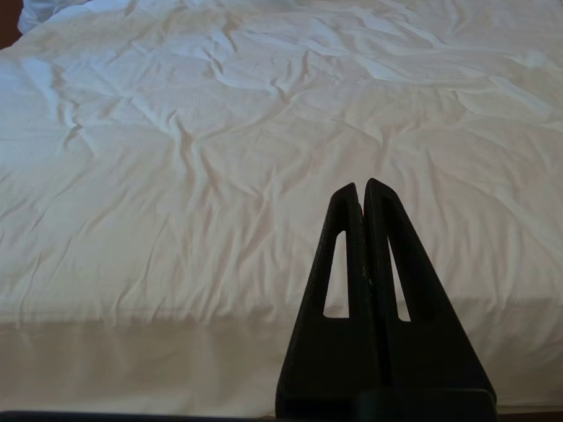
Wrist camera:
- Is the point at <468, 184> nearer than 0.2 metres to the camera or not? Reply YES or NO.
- NO
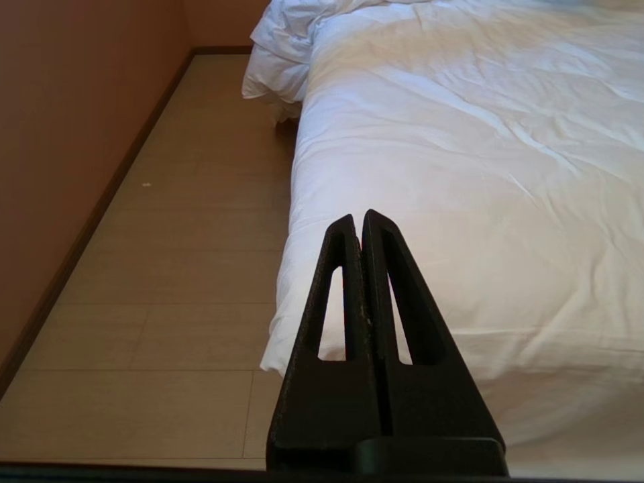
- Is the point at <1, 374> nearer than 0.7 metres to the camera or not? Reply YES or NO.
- NO
